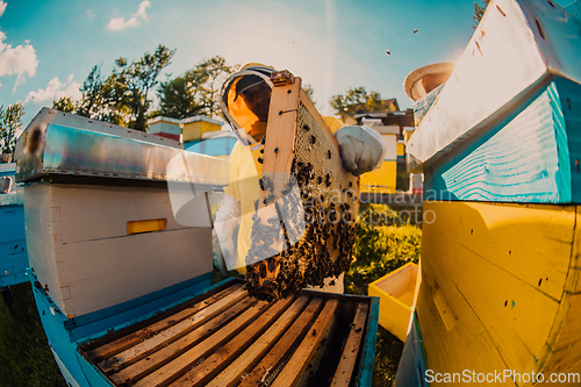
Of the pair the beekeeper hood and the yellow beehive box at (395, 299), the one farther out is the yellow beehive box.
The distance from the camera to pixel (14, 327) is 1304 millimetres.
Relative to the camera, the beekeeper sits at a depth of 977 millimetres.
